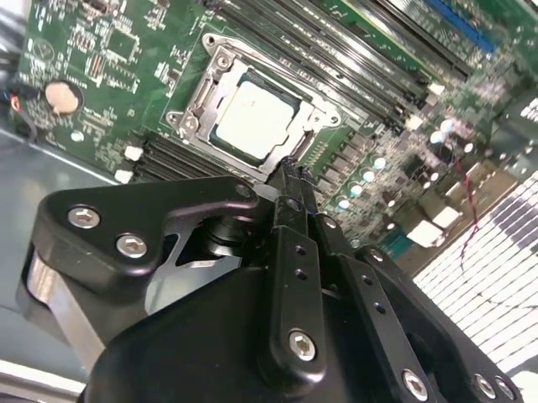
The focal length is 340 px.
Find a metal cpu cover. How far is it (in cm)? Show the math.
Position in the image: (241, 117)
Edges: (224, 161), (273, 80)
Apparent span = √((273 − 224)² + (161 − 80)²) = 95 px
True span ≈ 6.6 cm
Distance = focal length × true span / apparent span = 340 × 6.6 / 95 = 23.6 cm
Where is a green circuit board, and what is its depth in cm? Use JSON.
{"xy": [135, 58], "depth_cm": 20.5}
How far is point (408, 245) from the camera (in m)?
0.27
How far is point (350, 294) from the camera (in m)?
0.09
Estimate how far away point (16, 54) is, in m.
0.21
